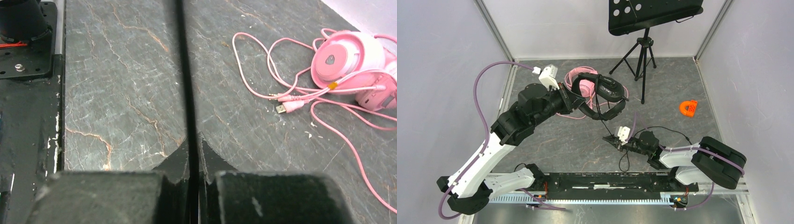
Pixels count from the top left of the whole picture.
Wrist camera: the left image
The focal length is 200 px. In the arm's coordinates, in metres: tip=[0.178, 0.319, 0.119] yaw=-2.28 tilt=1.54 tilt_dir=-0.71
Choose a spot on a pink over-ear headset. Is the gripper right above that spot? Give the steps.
Pink over-ear headset: pixel (345, 60)
Spot straight below the gripper: (179, 183)
Gap right in the image: about 0.239 m
Gap up in the image: about 0.173 m
Image right, in the arm's axes = (cos(yaw), sin(yaw)) = (cos(-2.28), sin(-2.28)) = (-0.651, -0.759)
Image up, in the arm's axes = (-sin(yaw), cos(yaw)) = (0.759, -0.651)
Move = gap right * image right + gap up * image up = 0.239 * (-0.651, -0.759) + 0.173 * (0.759, -0.651) = (-0.024, -0.294) m
Goal = tip + move = (0.178, 0.319) + (-0.024, -0.294) = (0.154, 0.025) m
Length of the move = sqrt((-0.024)^2 + (-0.294)^2) = 0.295 m
Lined up (within 0.02 m)? 0.295 >= 0.02, so no
